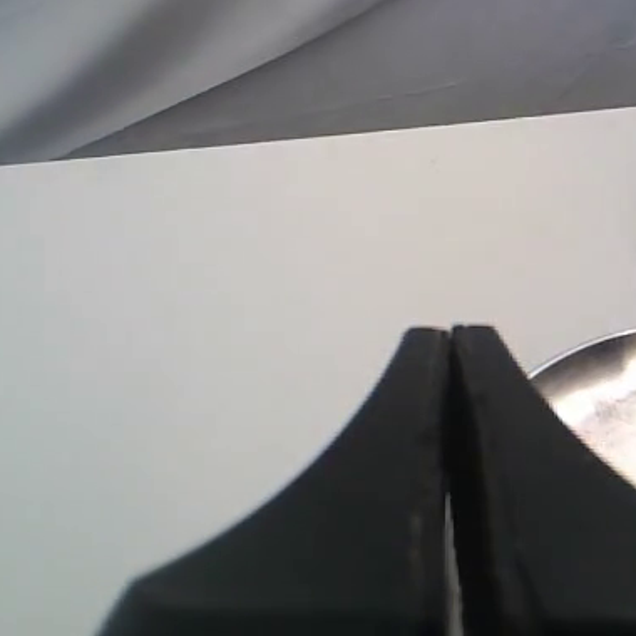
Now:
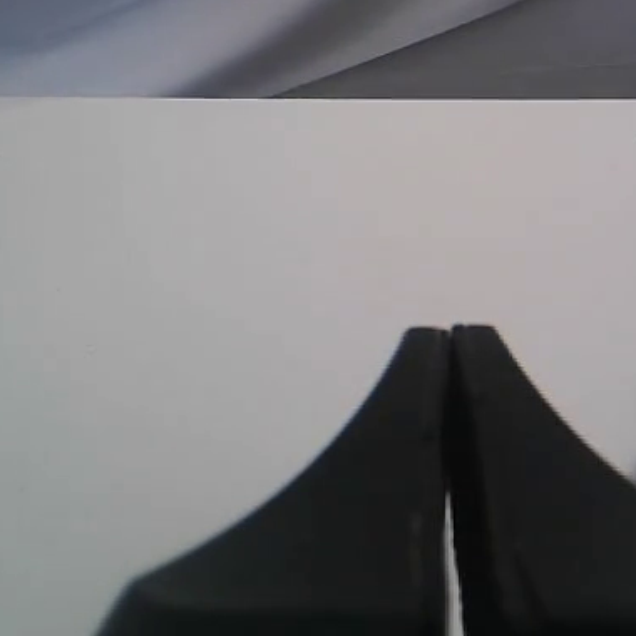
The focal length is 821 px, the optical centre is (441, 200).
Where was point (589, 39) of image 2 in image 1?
[387, 71]
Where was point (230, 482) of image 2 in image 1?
[12, 587]
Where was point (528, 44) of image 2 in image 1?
[327, 80]
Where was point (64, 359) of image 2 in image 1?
out of view
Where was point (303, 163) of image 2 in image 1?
[85, 226]
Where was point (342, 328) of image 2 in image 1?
[135, 398]
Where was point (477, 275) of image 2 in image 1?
[279, 320]
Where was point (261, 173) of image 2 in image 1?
[38, 242]
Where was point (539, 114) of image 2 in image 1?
[335, 150]
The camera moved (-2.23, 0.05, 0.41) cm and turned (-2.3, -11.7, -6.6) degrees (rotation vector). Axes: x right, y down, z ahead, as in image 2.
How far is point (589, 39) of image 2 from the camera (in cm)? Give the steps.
Same point in image 1: (387, 71)
Lens distortion: small
Without the rotation = (387, 71) rotated by (2.3, 11.7, 6.6) degrees = (573, 40)
Disparity in x = 573 - 589 = -16 px
Pixels from centre = 573 - 441 = 132 px
Depth = (focal length * move right - pixels from centre * move ahead) / disparity = (821 * (-2.23) - 132 * 0.41) / (-16) = (-1830.83 - 54.12) / (-16) = -1884.95 / (-16) = 117.8 cm
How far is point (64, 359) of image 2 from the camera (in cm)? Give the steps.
Same point in image 1: out of view, so can't triangulate
Depth by eye: about 42.7 cm
